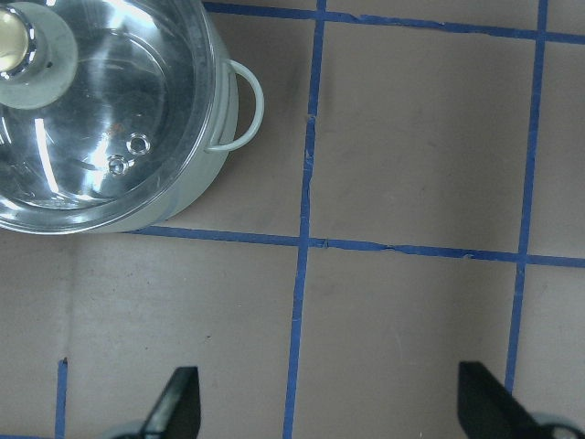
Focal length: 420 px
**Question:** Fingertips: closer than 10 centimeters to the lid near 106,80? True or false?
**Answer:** False

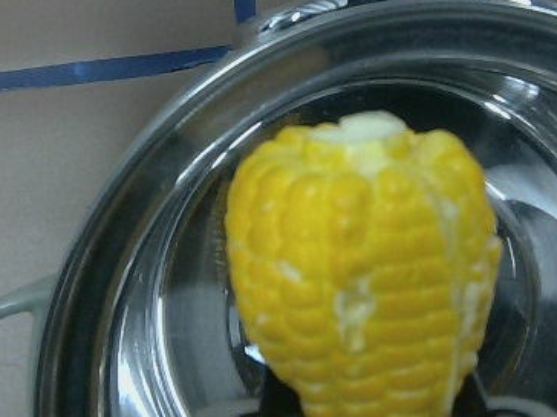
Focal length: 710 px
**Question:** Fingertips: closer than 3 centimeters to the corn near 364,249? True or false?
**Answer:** False

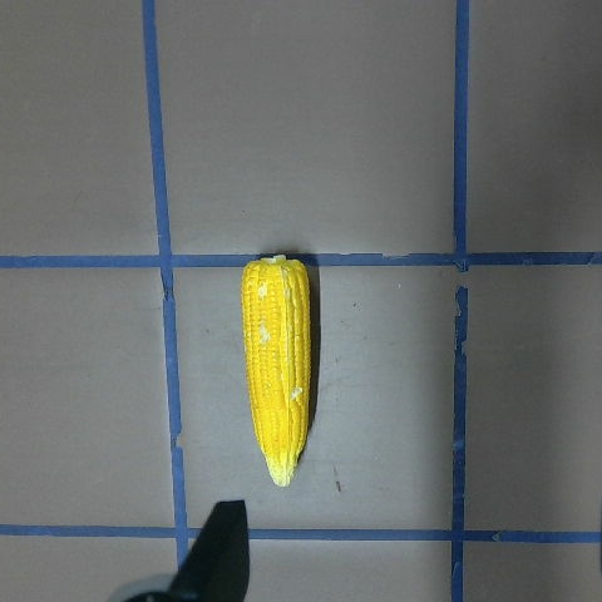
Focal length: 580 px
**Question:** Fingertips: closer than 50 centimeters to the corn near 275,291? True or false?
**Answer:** True

